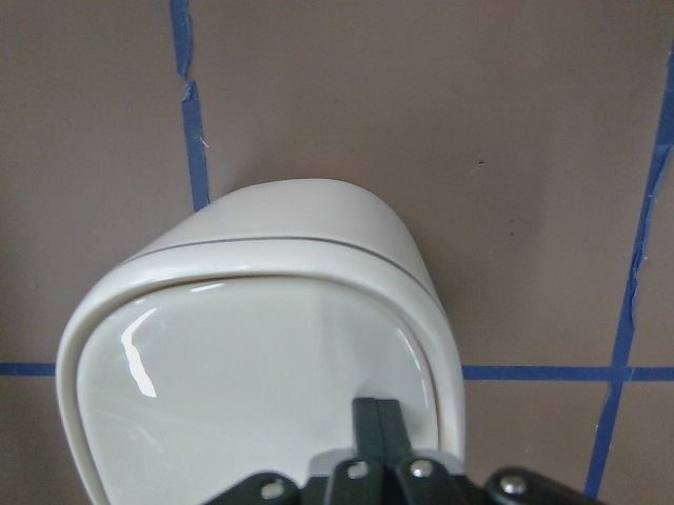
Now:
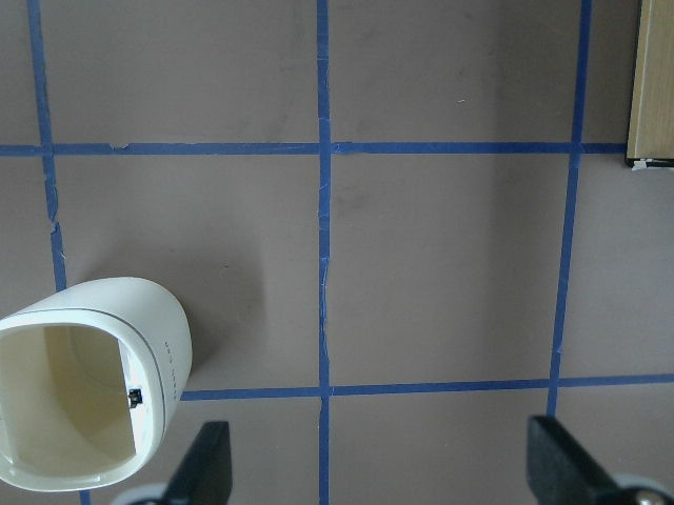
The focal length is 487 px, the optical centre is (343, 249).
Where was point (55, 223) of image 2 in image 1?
[189, 83]
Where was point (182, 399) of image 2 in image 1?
hidden
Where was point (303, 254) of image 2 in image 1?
[627, 138]
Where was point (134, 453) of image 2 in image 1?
out of view
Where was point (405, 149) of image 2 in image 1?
out of view
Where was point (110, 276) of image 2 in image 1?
[281, 178]
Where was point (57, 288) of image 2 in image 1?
[196, 200]
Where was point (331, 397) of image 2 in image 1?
[627, 383]
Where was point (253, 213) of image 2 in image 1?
[545, 58]
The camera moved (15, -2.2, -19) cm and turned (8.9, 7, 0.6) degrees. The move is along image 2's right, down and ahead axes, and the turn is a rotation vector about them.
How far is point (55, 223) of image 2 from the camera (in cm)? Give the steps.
In image 1: (189, 83)
Lens distortion: small
Without the rotation = (189, 83) rotated by (-8.9, -7, -0.6) degrees = (127, 160)
Disparity in x = 127 - 55 = 72 px
Pixels from centre = 127 - 343 = -216 px
Depth = (focal length * move right - pixels from centre * move ahead) / disparity = (487 * 15 - (-216) * (-19)) / 72 = (7305 - 4104) / 72 = 3201 / 72 = 44.5 cm
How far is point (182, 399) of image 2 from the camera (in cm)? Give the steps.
In image 1: hidden, so can't triangulate
Estimated depth ≈ 47.7 cm
